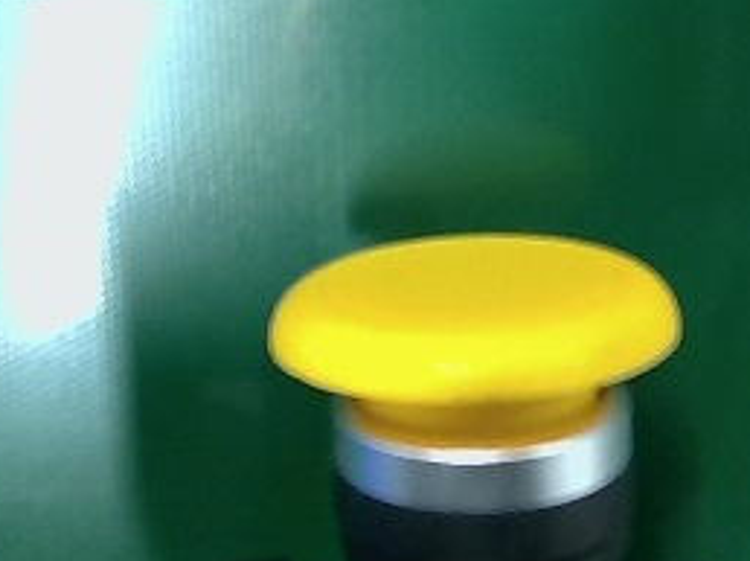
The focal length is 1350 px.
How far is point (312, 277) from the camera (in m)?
0.143
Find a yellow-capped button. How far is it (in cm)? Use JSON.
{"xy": [463, 341], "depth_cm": 12.8}
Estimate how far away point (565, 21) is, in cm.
15.8
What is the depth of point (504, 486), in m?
0.128
